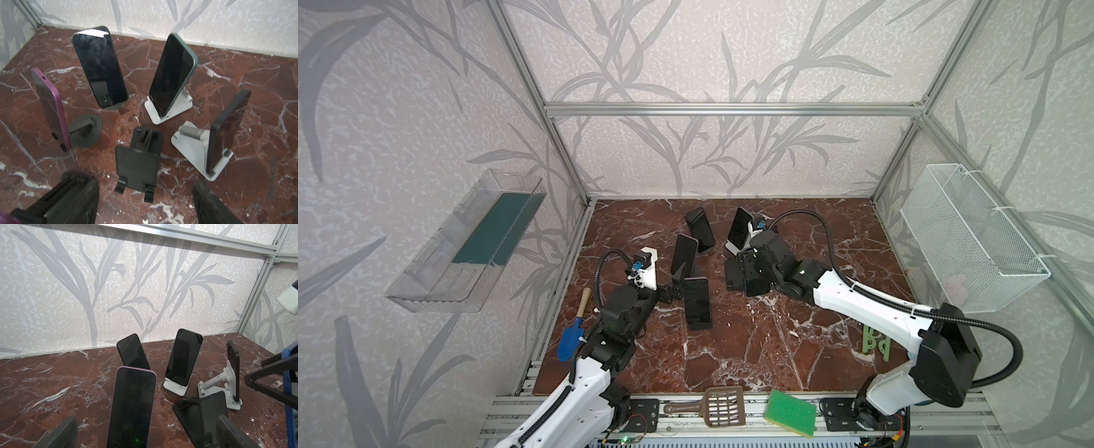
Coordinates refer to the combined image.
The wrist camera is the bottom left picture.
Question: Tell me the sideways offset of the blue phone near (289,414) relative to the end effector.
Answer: 7.3 in right.

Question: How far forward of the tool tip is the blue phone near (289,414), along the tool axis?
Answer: 2.5 in.

